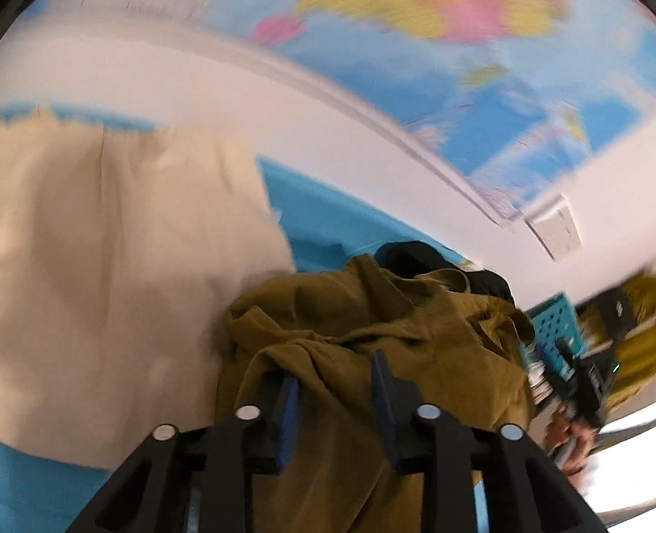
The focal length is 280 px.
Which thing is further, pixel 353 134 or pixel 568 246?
pixel 568 246

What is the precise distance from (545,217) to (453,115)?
0.327 m

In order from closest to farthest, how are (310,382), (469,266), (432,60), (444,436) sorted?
(444,436) → (310,382) → (432,60) → (469,266)

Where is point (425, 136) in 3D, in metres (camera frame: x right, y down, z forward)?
(0.114, -0.156, 0.293)

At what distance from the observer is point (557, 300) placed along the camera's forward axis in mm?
715

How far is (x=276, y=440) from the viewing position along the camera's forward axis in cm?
6.8

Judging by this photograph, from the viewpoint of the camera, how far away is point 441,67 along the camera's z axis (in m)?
0.213

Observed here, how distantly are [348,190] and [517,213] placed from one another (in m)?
0.318

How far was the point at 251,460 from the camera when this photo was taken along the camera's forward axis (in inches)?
2.42

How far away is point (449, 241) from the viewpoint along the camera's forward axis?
0.457 m

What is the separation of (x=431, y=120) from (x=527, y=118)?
0.141m

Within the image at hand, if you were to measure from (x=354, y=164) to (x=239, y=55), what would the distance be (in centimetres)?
18.5

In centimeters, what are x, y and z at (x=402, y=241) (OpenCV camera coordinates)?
(10.9, -3.7, 39.8)

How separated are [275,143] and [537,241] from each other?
549 millimetres

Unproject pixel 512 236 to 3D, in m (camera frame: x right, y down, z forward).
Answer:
(0.362, -0.066, 0.463)

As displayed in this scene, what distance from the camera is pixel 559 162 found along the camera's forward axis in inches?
11.95

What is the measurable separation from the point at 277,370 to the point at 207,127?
258mm

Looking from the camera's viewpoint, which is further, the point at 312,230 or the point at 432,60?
the point at 312,230

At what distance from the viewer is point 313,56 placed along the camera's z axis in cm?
20.4

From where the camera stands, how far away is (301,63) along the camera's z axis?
210 mm

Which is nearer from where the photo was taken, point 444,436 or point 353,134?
point 444,436

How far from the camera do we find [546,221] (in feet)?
1.410

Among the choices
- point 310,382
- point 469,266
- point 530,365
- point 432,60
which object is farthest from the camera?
point 530,365
